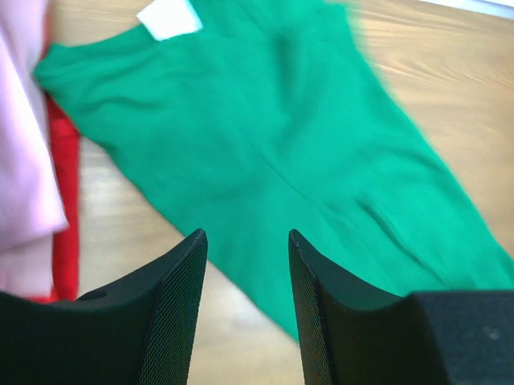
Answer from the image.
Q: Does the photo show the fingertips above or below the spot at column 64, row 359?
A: Above
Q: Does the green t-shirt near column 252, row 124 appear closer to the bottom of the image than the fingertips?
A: No
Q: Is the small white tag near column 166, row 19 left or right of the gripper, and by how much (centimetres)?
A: Left by 6 centimetres
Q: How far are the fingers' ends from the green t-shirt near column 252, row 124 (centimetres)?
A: 13 centimetres
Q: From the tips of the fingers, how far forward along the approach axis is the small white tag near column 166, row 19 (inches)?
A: 6 inches
